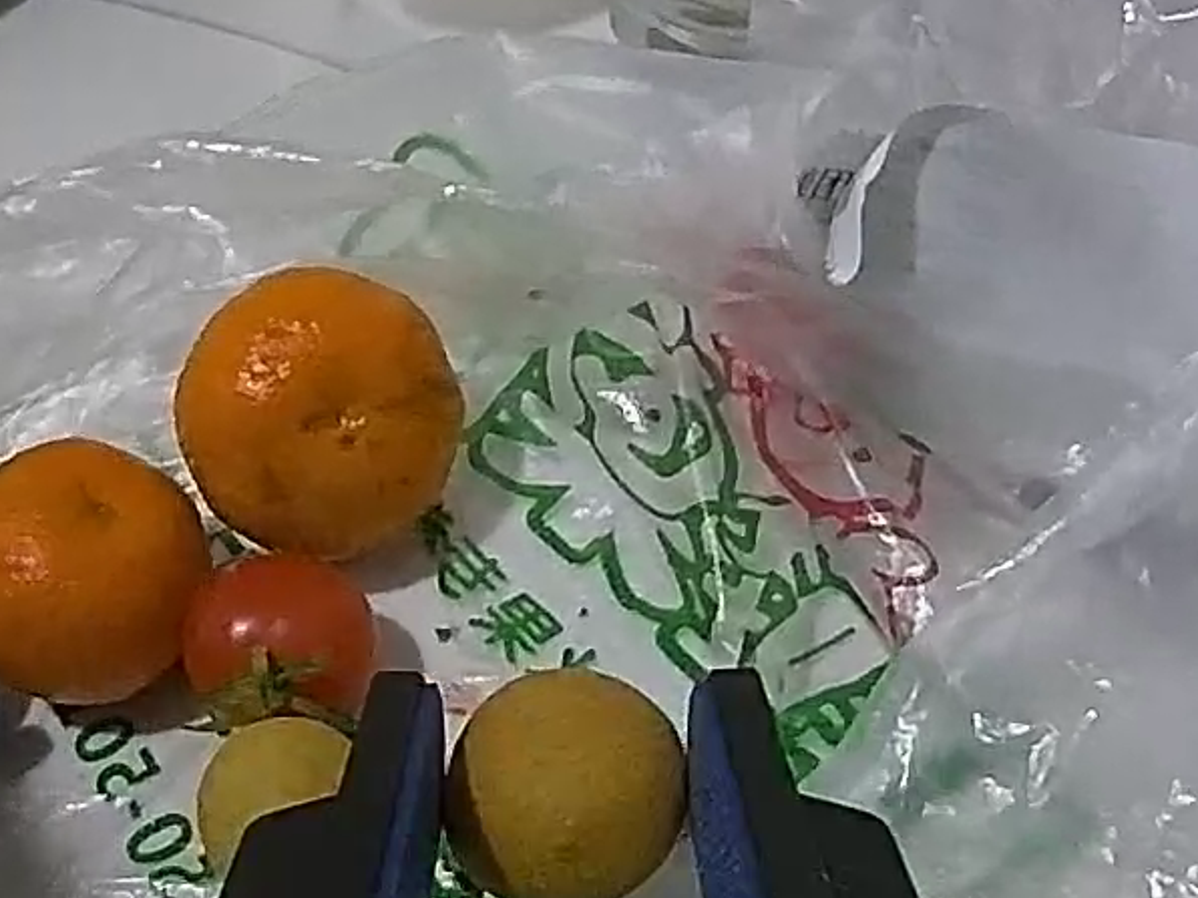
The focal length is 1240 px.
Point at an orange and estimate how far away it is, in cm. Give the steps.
Pixel: (316, 394)
Opposite edges: (184, 367), (451, 456)
Size in pixels = √((451 − 184)² + (456 − 367)²) = 281 px
Real size ≈ 4.3 cm
Distance from the camera = focal length × real size ÷ size in pixels = 1240 × 4.3 ÷ 281 = 19.0 cm
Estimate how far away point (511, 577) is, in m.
0.194
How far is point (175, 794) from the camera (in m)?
0.168
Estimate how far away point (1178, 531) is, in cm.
14.0
